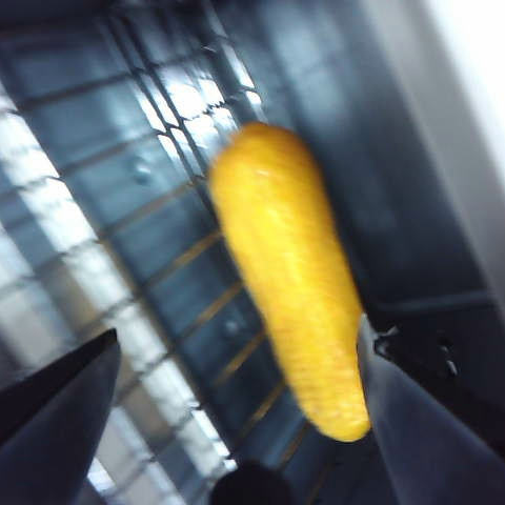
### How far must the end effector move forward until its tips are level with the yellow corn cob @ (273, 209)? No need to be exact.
6 cm

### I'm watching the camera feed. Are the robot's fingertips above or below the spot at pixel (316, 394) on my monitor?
above

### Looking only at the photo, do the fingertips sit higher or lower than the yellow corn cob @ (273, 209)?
lower

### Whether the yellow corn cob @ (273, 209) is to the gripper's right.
yes

